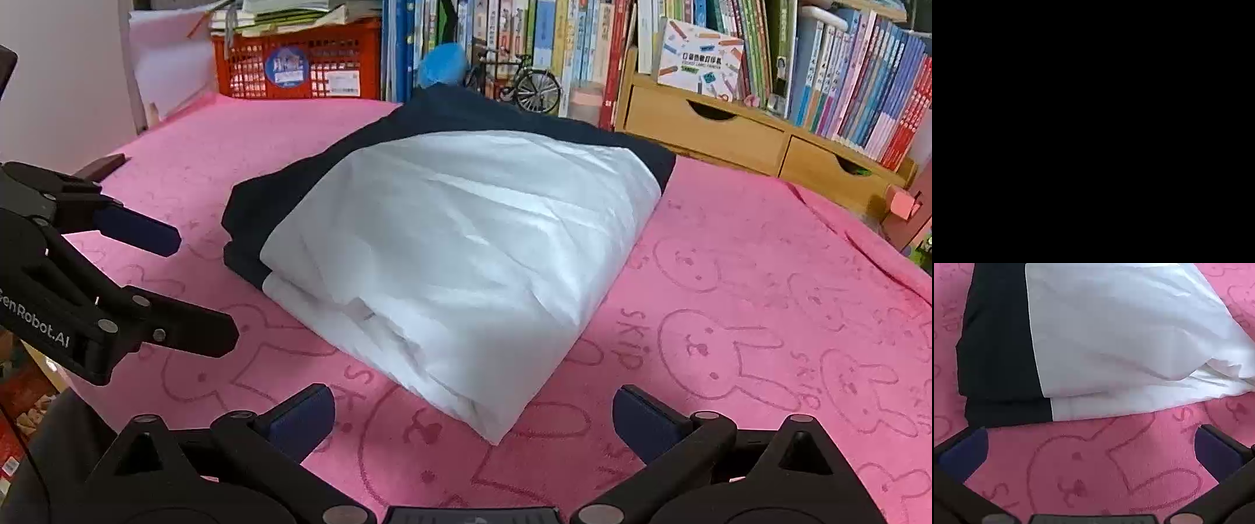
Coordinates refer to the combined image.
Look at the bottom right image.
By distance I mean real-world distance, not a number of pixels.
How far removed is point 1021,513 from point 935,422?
0.089 metres

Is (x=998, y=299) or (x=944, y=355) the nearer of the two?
(x=998, y=299)

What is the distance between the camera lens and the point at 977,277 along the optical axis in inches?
8.94

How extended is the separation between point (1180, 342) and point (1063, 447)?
9.9 centimetres

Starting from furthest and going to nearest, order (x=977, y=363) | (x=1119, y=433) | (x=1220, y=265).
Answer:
(x=1220, y=265), (x=1119, y=433), (x=977, y=363)

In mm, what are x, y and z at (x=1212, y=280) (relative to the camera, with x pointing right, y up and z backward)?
(145, 134, -357)

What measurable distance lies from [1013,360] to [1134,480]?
105 millimetres

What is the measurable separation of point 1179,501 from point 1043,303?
155 mm

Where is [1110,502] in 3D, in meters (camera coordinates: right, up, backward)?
(0.009, -0.065, -0.183)

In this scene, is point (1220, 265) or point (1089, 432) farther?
point (1220, 265)

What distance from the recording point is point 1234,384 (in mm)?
222

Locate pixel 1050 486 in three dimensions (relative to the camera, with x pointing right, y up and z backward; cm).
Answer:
(-2.6, -5.6, -18.7)

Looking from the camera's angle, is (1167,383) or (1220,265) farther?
(1220,265)

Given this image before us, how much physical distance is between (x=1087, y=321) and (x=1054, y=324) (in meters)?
0.021

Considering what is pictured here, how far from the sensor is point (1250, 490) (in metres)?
0.071

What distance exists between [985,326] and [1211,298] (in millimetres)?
197

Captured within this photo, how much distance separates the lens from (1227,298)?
13.19 inches

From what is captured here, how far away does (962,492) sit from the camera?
71 mm

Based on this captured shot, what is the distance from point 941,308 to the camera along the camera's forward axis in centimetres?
28.7

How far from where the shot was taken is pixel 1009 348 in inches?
7.66

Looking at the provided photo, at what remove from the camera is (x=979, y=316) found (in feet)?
0.655

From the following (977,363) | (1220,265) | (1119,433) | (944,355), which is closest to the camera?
(977,363)

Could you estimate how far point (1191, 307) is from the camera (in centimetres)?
22.6
